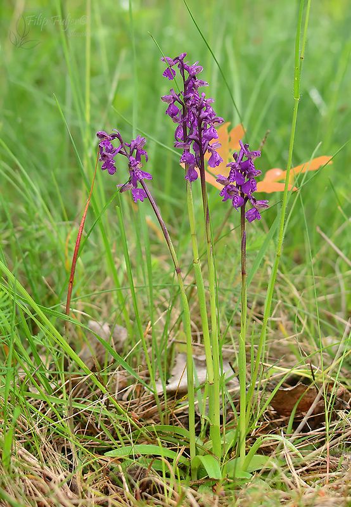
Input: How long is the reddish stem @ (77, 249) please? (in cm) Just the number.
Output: 9.8
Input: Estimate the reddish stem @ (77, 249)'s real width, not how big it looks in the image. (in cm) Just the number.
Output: 0.2
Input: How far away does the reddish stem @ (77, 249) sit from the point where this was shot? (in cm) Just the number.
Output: 35.0
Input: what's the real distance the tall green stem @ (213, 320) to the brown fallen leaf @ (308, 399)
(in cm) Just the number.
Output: 9.8
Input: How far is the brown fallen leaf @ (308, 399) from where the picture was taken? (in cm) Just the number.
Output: 38.2
